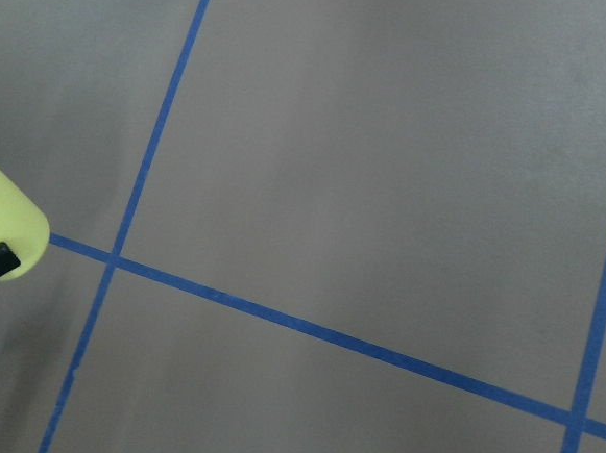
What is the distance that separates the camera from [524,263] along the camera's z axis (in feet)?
1.18

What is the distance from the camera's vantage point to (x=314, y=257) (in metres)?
0.40

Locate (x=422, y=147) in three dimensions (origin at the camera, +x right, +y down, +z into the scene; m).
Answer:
(0.099, -0.066, 0.395)

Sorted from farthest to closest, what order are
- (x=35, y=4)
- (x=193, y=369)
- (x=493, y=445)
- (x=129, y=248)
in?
(x=35, y=4)
(x=129, y=248)
(x=193, y=369)
(x=493, y=445)

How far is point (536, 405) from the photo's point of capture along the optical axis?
34.1 cm

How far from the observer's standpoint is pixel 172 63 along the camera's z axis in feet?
1.55

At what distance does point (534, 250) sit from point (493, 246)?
0.095 ft

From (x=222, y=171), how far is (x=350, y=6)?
191 mm

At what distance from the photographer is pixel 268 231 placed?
41.5 cm

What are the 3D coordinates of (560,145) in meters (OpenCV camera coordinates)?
(0.200, -0.063, 0.368)

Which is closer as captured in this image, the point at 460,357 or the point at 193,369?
the point at 460,357

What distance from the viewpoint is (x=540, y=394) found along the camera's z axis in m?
0.34

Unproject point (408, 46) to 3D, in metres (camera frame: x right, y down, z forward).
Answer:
(0.092, -0.157, 0.415)

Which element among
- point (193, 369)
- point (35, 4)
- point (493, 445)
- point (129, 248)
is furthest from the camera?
point (35, 4)

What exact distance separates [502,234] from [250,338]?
21.7cm

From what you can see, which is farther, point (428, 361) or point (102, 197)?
point (102, 197)

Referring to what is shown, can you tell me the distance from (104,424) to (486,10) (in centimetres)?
48.2

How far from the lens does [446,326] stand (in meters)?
0.36

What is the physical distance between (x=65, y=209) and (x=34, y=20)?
22.7cm

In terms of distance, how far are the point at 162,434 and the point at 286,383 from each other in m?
0.12

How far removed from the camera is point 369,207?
397 millimetres

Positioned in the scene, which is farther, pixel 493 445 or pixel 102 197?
pixel 102 197

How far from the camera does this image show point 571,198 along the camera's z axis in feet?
1.18
